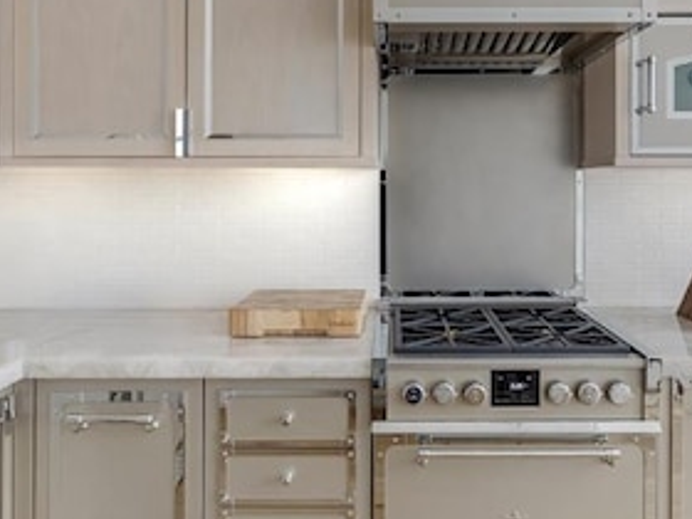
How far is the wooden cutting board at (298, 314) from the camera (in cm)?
236.9
